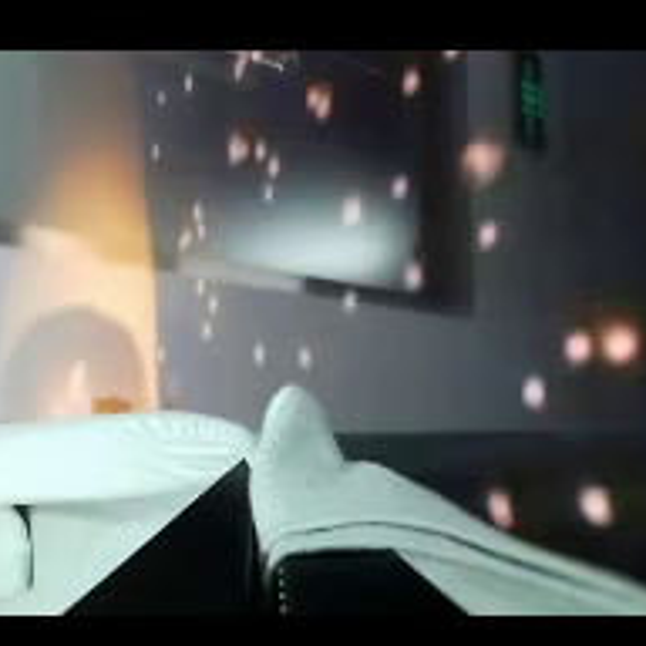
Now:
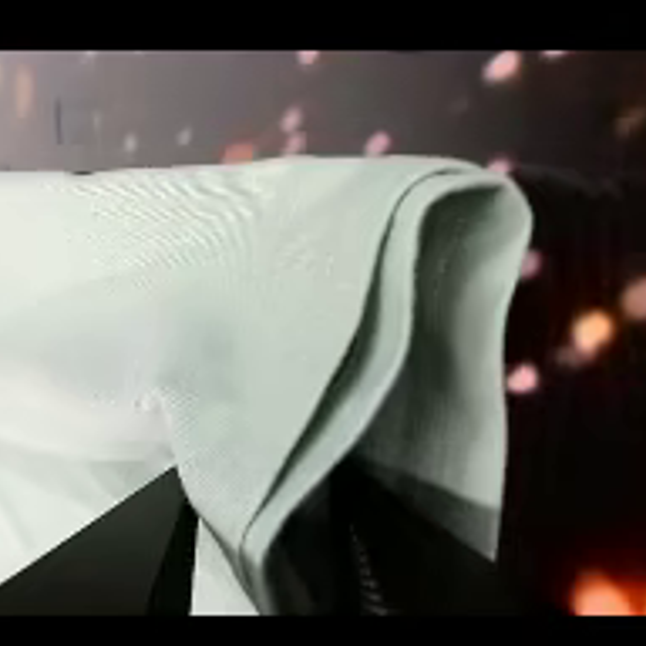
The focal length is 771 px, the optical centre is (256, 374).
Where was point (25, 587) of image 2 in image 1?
moved
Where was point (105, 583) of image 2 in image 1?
on the gripper
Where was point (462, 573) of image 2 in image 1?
on the gripper
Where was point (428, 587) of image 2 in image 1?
on the gripper
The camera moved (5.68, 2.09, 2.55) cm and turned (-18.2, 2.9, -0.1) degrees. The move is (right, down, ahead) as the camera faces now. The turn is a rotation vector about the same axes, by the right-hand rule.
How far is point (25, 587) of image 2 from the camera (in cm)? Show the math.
Match in image 1: it moved, so can't triangulate
Estimated depth ≈ 13.0 cm
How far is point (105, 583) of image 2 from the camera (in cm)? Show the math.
Match in image 1: it moves with the camera, so can't triangulate
Estimated depth ≈ 13.2 cm
